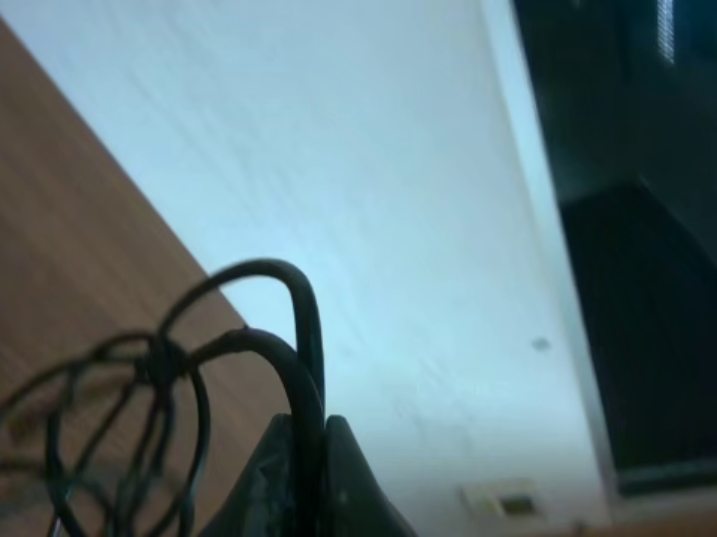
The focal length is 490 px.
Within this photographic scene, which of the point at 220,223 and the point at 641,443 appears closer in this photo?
the point at 220,223

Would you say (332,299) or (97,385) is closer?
(97,385)

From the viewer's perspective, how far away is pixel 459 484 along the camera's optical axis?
875 millimetres

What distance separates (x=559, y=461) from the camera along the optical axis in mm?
821

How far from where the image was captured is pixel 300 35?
0.400 m

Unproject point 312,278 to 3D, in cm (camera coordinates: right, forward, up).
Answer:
(-5.4, 56.7, -1.1)

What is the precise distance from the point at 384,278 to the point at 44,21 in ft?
1.348

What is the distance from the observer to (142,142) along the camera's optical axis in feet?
1.499

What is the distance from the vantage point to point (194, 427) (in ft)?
1.505

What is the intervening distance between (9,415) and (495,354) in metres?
0.542

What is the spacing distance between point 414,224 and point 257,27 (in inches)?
9.61

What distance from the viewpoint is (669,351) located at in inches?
28.39

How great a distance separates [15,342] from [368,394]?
488mm

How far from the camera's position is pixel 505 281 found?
1.879 feet

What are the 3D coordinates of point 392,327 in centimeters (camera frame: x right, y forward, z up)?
(4.1, 62.1, -7.5)

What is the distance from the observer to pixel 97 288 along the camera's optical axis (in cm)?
39.8

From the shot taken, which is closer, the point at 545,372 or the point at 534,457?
the point at 545,372
